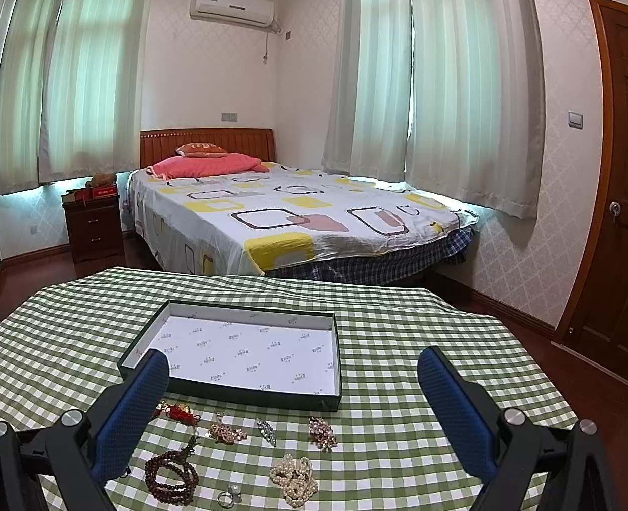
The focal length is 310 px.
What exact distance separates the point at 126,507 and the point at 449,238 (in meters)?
1.623

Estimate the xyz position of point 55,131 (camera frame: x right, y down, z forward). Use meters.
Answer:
(-1.939, -0.986, 1.578)

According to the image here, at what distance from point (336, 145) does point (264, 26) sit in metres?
1.670

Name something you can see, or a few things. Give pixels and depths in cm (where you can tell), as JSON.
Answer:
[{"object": "silver ring", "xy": [229, 496]}, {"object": "open dark-green box", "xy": [231, 397], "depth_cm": 37.5}, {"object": "red charm", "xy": [176, 410], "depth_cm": 33.8}, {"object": "pearl strand", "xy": [295, 473]}, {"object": "brown bead bracelet", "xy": [170, 476]}]

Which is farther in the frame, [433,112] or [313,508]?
[433,112]

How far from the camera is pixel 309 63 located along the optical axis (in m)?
2.446

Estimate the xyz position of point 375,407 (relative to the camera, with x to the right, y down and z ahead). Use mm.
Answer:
(91, 213, 393)

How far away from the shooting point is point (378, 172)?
203.3 centimetres

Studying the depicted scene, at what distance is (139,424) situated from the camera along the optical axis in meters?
0.076

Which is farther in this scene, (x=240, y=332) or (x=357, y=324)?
(x=357, y=324)

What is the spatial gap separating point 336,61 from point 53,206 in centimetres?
256.3

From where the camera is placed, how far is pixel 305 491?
26.2 cm

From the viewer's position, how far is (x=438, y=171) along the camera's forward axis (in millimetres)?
1709

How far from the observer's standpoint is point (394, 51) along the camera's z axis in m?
1.685

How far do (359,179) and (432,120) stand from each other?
2.309 feet

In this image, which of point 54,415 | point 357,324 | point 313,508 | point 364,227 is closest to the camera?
point 313,508

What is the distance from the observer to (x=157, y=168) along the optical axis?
6.963 ft

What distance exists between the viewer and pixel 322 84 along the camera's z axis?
94.25 inches
